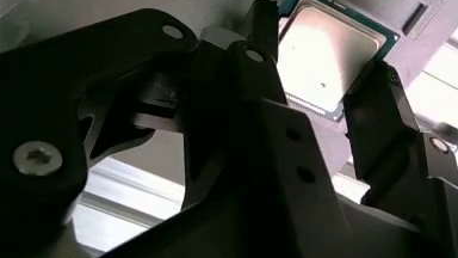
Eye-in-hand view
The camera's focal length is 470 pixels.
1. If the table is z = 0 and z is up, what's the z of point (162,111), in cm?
7.2 cm.
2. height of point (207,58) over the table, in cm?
6.1 cm.
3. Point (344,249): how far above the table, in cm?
11.8 cm.
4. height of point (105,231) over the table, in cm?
0.0 cm.
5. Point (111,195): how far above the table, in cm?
0.0 cm.
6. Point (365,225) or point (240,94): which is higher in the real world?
Point (365,225).
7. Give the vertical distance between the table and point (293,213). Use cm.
11.4 cm.
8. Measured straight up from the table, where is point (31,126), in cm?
10.6 cm.
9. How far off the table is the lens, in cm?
16.0 cm.
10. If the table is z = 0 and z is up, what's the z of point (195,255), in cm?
12.0 cm.
